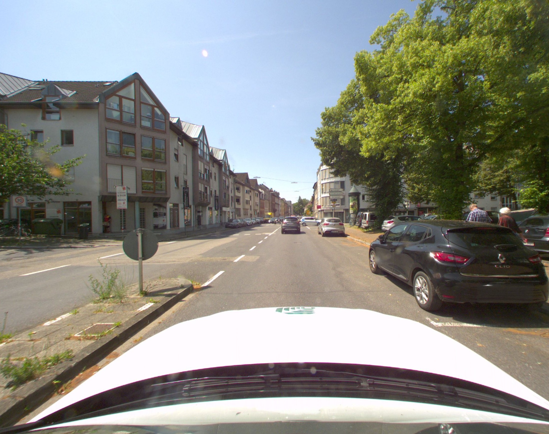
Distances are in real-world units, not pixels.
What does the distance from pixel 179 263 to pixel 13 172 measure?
1277 cm

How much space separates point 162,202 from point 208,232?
6.37m

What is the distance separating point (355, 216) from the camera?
31.3m

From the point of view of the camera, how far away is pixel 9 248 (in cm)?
1400

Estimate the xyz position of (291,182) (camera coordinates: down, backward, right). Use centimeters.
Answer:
(-674, -4866, 358)

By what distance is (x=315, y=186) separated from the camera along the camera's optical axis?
6948 cm

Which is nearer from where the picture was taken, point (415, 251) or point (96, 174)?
point (415, 251)

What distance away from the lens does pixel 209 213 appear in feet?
122

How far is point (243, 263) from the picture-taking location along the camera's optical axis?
809cm

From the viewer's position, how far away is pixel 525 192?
56.1 ft

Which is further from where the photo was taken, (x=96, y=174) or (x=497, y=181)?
(x=497, y=181)

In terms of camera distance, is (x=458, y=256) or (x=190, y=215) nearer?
(x=458, y=256)

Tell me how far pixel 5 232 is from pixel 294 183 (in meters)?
39.0

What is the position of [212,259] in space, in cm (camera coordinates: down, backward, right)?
(156, -921, -227)

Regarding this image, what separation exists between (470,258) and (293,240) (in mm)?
12862

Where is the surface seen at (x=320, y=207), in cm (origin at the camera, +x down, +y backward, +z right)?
(-192, -5151, 1011)

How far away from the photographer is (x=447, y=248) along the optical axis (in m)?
3.41

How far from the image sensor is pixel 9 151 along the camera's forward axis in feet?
50.2

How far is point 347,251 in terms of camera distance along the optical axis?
10.3 metres

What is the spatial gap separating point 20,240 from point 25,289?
542 inches

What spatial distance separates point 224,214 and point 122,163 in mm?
27275

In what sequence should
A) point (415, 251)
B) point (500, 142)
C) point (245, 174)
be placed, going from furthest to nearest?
point (245, 174), point (500, 142), point (415, 251)

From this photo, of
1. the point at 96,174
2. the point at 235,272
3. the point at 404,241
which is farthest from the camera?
the point at 96,174
